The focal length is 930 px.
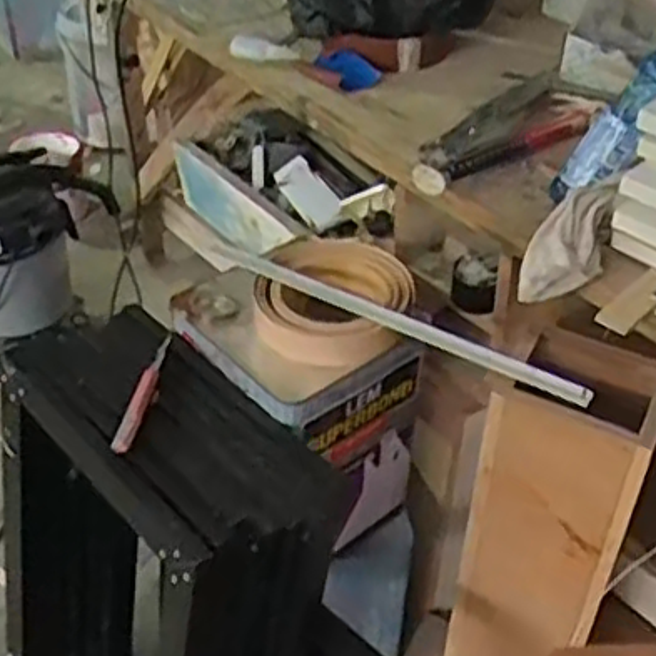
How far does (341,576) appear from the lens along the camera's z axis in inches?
51.86

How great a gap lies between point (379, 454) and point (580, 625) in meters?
0.32

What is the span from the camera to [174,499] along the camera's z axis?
910 millimetres

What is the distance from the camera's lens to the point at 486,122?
40.33 inches

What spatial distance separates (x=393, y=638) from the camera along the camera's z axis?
1340 mm

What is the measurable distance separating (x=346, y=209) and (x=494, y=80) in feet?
0.89

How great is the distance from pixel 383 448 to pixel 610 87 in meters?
0.53

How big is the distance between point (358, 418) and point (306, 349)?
0.12 meters

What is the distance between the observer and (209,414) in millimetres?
1010

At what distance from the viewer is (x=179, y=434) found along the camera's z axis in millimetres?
971

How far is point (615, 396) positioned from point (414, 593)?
592 millimetres

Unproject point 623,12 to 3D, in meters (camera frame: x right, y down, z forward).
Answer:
(0.424, -0.453, 1.312)

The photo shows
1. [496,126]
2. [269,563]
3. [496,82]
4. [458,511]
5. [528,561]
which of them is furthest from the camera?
[458,511]

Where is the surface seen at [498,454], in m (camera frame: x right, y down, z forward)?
(0.191, 0.142, 1.045)

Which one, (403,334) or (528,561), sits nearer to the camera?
(403,334)

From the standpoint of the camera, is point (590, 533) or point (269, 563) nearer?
point (269, 563)

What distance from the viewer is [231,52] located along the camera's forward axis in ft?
4.37

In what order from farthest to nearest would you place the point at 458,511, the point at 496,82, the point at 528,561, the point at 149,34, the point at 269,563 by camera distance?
the point at 149,34, the point at 458,511, the point at 496,82, the point at 528,561, the point at 269,563

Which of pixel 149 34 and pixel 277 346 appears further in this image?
pixel 149 34

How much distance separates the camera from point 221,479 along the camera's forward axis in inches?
36.28

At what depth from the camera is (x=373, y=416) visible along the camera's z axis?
44.01 inches

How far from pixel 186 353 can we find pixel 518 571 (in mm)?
489

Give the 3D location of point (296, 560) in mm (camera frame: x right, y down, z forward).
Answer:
(-32, 236, 956)
